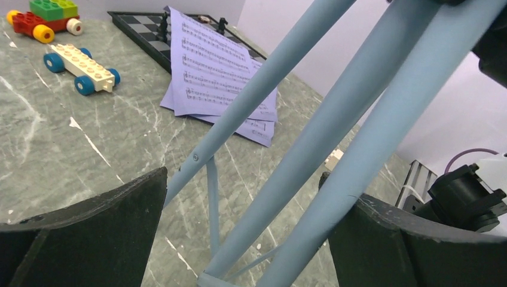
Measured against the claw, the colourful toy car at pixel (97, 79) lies left.
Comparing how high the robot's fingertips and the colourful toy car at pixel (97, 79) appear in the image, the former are lower.
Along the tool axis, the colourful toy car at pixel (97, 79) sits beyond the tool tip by 235 mm.
